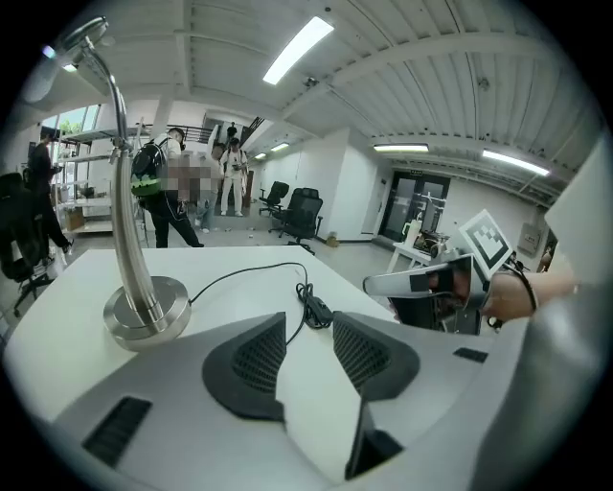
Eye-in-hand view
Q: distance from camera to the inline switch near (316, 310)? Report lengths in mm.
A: Somewhere near 234 mm.
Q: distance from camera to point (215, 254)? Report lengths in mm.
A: Somewhere near 401 mm.
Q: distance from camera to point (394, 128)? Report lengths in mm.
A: Somewhere near 2296 mm.
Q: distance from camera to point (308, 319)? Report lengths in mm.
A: Somewhere near 245 mm.
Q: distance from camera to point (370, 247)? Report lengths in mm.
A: Somewhere near 3943 mm.
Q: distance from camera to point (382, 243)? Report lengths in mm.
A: Somewhere near 4402 mm.
